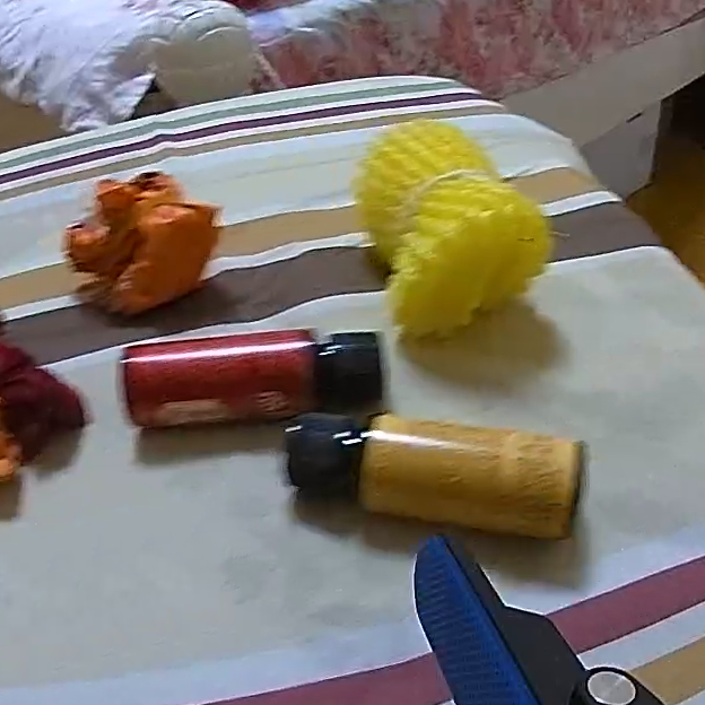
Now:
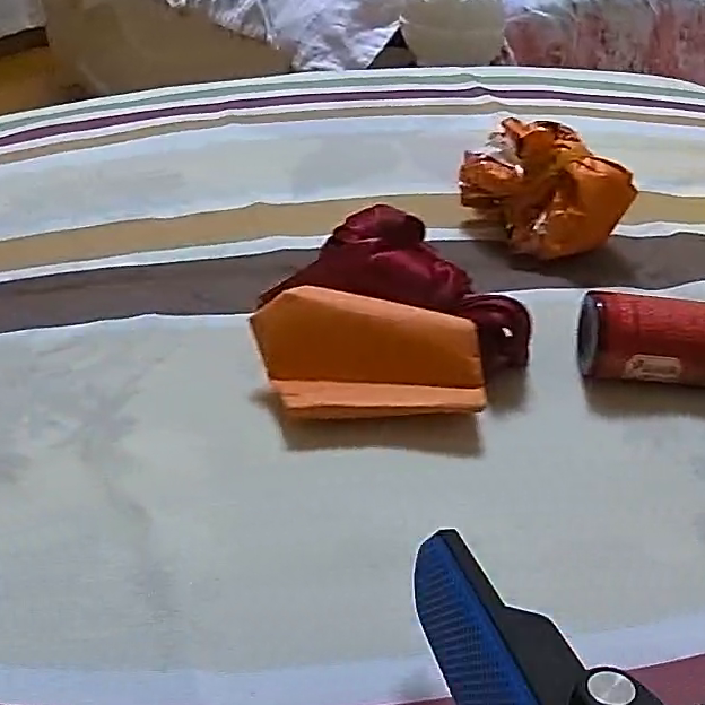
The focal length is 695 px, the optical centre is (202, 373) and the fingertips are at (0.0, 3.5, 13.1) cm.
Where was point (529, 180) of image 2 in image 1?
[111, 239]
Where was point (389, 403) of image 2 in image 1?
out of view
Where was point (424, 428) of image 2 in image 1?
out of view
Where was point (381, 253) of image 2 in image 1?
out of view
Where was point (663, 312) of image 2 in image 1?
[195, 355]
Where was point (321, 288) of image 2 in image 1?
out of view
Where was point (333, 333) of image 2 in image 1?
out of view
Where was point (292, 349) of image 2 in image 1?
out of view
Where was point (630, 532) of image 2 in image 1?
[139, 583]
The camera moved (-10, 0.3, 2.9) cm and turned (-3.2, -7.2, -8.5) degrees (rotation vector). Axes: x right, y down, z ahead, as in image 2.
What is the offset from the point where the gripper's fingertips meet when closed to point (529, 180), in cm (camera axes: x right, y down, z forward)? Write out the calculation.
Same point in image 1: (111, 239)
Lens distortion: too large to triangulate
Depth ≈ 20.2 cm
Right of the camera ≈ 10.7 cm
Down from the camera ≈ -6.3 cm
From the fingertips = (right, down, depth) − fingertips = (10.7, -6.3, 20.2) − (0.0, 3.5, 13.1) = (10.7, -9.8, 7.1) cm
Would closing now pinch that exact spot? no
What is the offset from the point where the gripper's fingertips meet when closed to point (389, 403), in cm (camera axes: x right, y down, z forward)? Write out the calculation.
Same point in image 1: out of view, so can't triangulate
Depth ≈ 16.4 cm
Right of the camera = (x − centre x) × depth / focal length = (389 − 202) × 16.4 / 695 = 4.4 cm
Down from the camera = (y − centre y) × depth / focal length = (403 − 373) × 16.4 / 695 = 0.7 cm
From the fingertips = (right, down, depth) − fingertips = (4.4, 0.7, 16.4) − (0.0, 3.5, 13.1) = (4.4, -2.8, 3.3) cm
Would closing now pinch that exact spot? no
